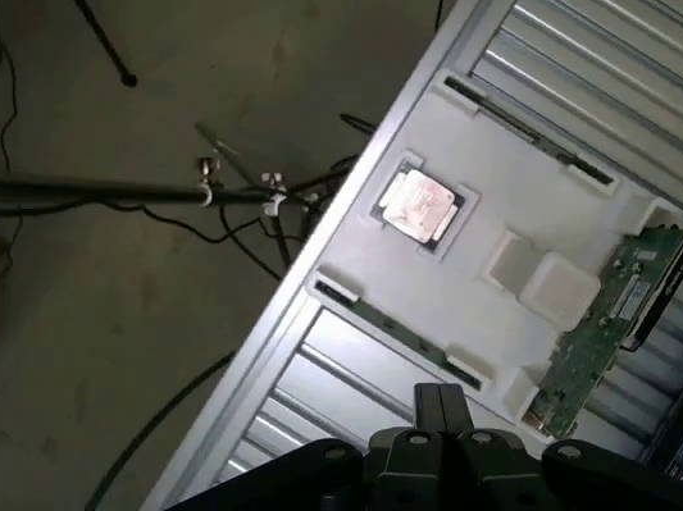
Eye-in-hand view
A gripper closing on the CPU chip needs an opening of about 5.2 centimetres.
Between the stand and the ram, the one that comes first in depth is the ram.
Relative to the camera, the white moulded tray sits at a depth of 36.9 centimetres.
